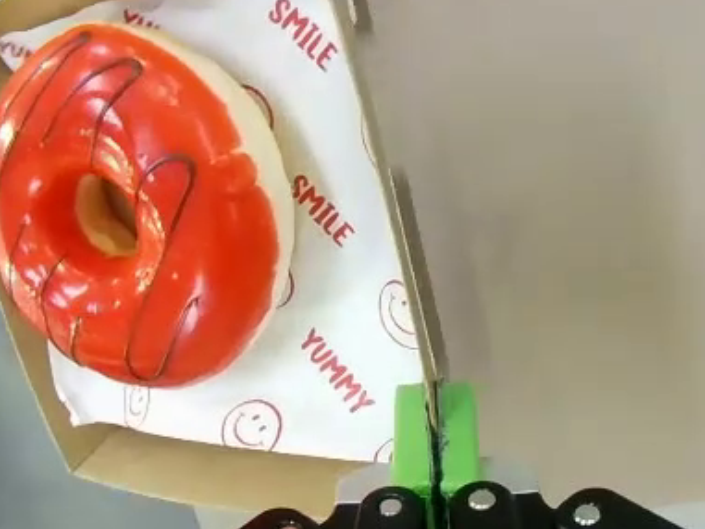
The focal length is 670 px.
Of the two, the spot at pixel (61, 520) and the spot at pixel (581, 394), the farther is the spot at pixel (61, 520).
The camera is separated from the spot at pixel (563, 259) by 409 mm.
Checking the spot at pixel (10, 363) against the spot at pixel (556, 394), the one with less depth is the spot at pixel (556, 394).
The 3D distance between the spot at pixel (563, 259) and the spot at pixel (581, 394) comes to 91 mm.
